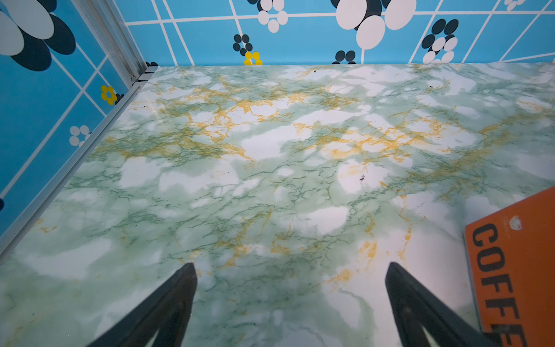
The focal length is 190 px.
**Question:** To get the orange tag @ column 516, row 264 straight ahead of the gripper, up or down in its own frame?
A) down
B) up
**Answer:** A

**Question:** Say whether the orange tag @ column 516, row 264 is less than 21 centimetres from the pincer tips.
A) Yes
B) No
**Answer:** A

